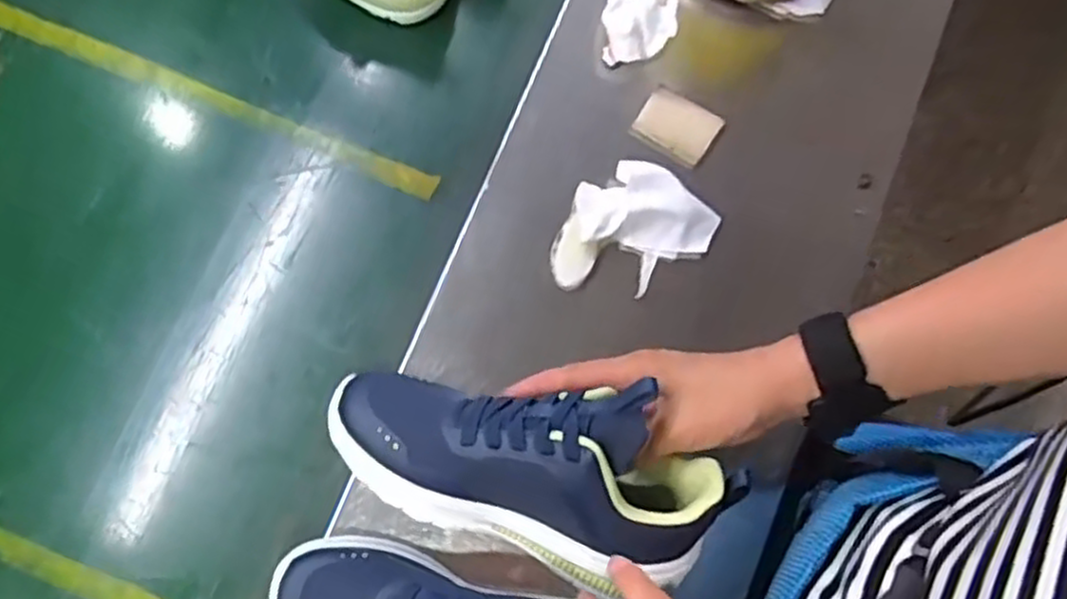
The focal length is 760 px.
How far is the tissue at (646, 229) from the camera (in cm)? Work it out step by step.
Endpoints: (619, 161), (707, 251)
Actual size: about 8.8 cm
Size in the image = sqrt((707 - 619)^2 + (251 - 161)^2) = 126 px
Distance from the camera = focal length * actual size / size in the image = 760 * 8.8 / 126 = 53.1 cm
